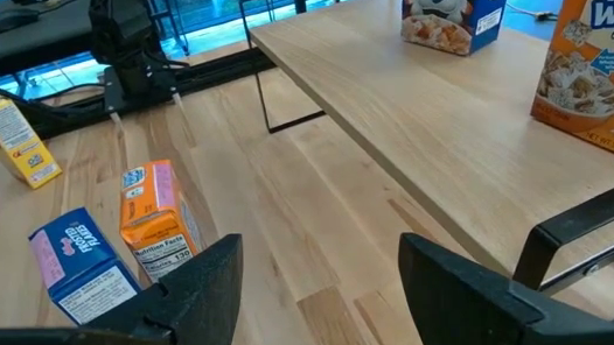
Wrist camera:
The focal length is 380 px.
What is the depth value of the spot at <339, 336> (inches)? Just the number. 11.9
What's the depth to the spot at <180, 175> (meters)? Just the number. 0.491
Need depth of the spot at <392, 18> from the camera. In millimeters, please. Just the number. 419
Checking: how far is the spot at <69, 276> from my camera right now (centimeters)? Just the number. 22.2
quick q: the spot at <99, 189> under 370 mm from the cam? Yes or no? no
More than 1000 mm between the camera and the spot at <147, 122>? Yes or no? no
